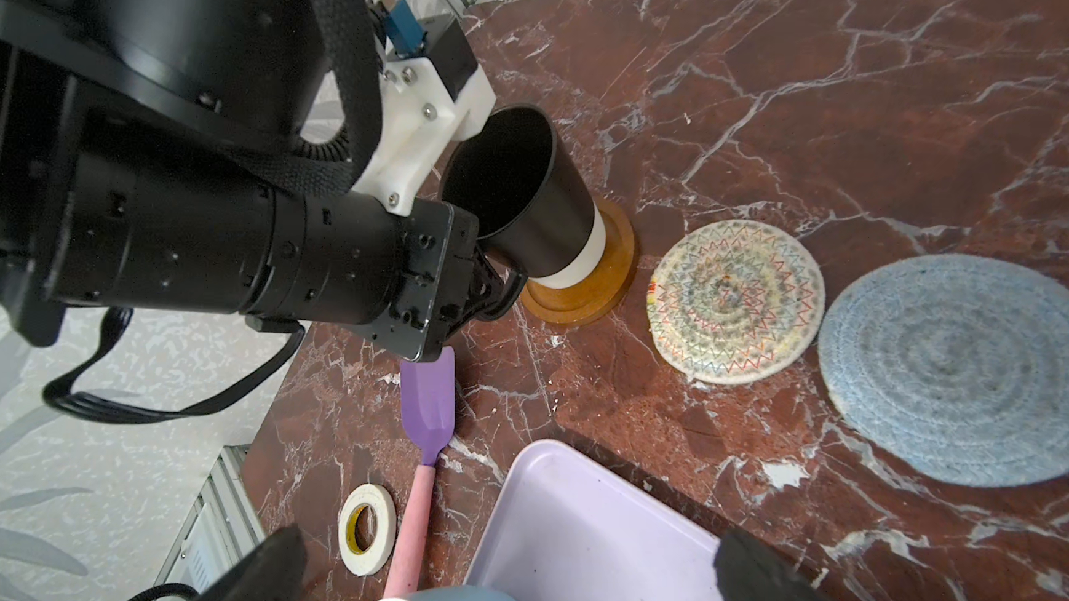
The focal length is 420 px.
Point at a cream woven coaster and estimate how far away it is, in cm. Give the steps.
Pixel: (733, 302)
Edges: (735, 219), (735, 384)
Size in pixels = 384 - 219 = 165 px
Actual size ≈ 10.7 cm
Depth = focal length × actual size / size in pixels = 420 × 10.7 / 165 = 27.2 cm
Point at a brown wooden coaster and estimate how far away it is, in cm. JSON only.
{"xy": [606, 276], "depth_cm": 32.6}
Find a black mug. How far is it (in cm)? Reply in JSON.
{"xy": [536, 205], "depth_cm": 23.9}
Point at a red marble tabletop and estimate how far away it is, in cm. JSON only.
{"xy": [824, 98], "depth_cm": 28.7}
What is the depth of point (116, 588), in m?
0.579
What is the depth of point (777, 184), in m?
0.287
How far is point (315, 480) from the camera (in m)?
0.475
